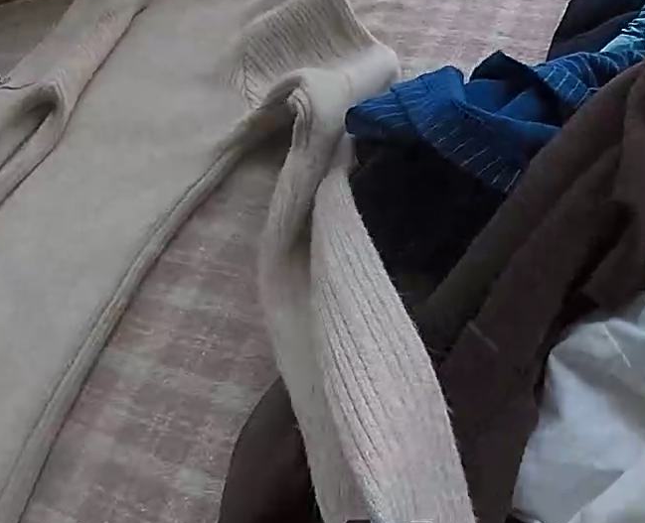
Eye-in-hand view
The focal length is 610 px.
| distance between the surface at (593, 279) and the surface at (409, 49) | 0.260 metres. |
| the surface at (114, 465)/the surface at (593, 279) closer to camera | The surface at (593, 279). |
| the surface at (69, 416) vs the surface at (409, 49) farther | The surface at (409, 49). |
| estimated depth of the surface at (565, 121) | 0.188 metres. |
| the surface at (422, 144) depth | 0.203 metres. |
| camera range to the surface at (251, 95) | 0.348 metres. |
